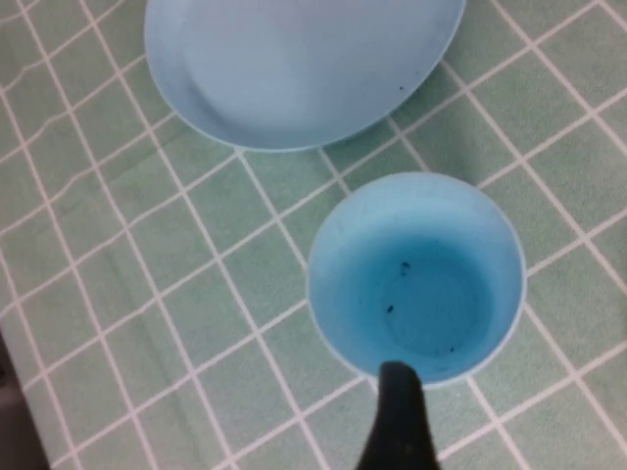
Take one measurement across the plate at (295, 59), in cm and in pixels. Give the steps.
Real size ≈ 16.4 cm
Opposite edges: (152, 76), (427, 76)
Size in the image = 427 - 152 = 275 px
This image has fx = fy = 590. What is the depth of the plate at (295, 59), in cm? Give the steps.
Distance from the camera = focal length × real size / size in the image = 590 × 16.4 / 275 = 35.2 cm
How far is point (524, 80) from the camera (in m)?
0.32
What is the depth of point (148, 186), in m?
0.37
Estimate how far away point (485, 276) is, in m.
0.29
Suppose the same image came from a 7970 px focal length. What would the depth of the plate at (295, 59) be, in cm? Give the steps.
Distance from the camera = focal length × real size / size in the image = 7970 × 16.4 / 275 = 475.3 cm
